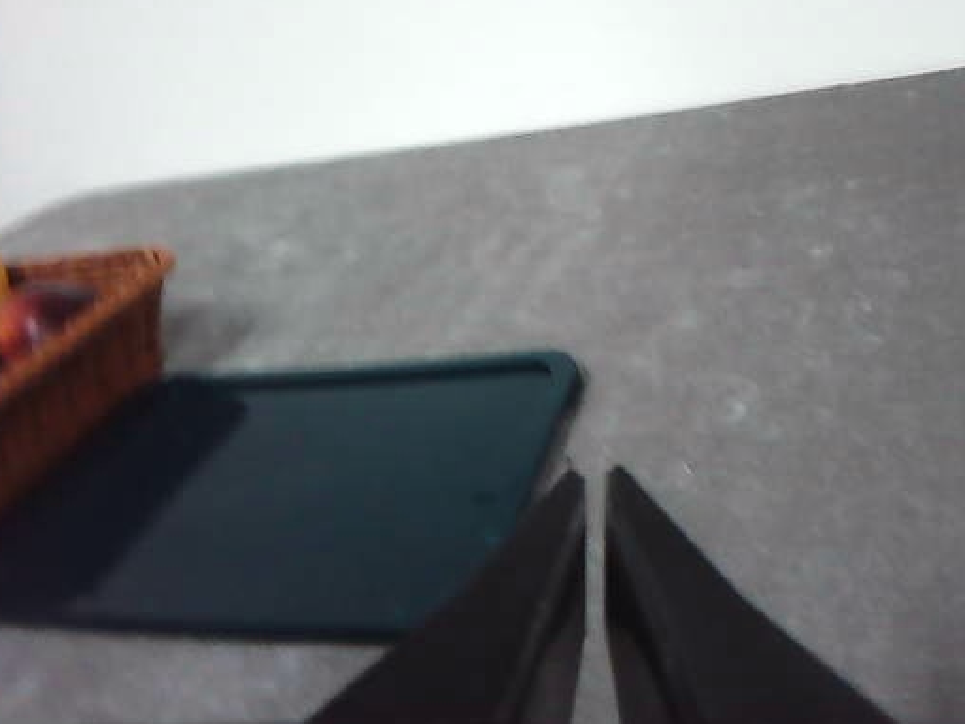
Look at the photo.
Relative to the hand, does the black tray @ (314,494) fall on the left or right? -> left
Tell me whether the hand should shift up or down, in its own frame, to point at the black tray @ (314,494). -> down
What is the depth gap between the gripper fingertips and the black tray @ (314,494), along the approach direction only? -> 208 mm
